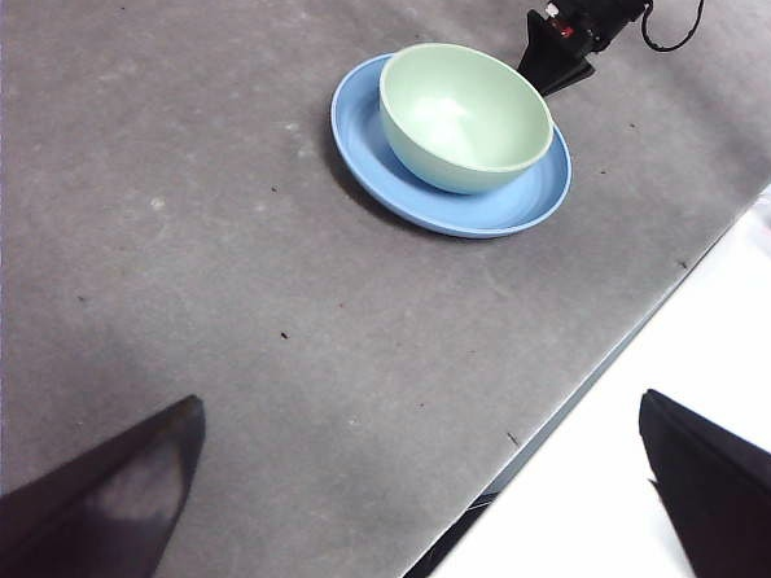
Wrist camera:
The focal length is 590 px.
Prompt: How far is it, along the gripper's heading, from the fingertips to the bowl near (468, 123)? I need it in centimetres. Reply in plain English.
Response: Moving straight along its axis, the tool tip reaches the level of the bowl near (468, 123) after 42.1 centimetres.

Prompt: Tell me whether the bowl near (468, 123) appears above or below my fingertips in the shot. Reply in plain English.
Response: The bowl near (468, 123) appears above the fingertips in the shot.

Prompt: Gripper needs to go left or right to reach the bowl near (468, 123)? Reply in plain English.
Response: Aligning the TCP with the bowl near (468, 123) requires a shift to the right.

